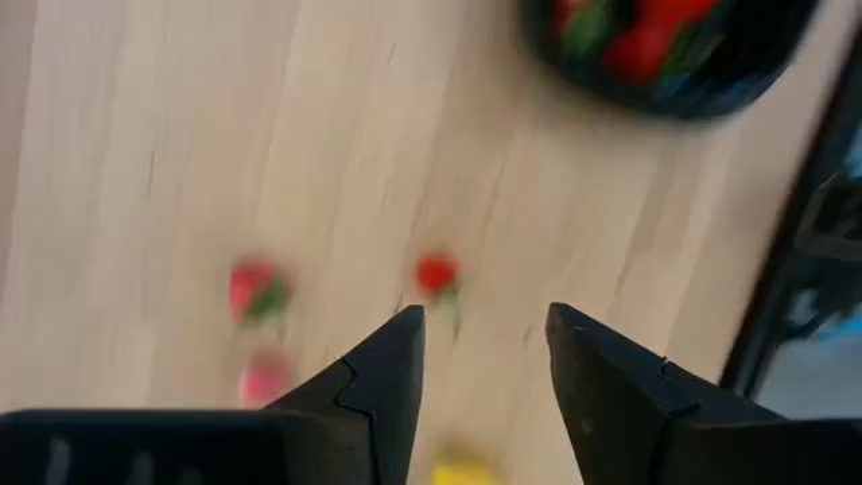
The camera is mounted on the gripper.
Would you say the small strawberry seen at (434, 274) is left or right of the gripper?

left

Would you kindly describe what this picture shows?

A blurry view past two dark gripper fingers shows a light wooden surface with a few small red, pink and yellow items, a dark bowl holding red and green things, and a dark-edged object at the right.

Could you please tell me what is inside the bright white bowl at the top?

The bowl at the top is actually dark rather than white, and it holds red and green items.

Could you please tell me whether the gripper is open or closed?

The gripper is open, with a clear gap between its two fingers.

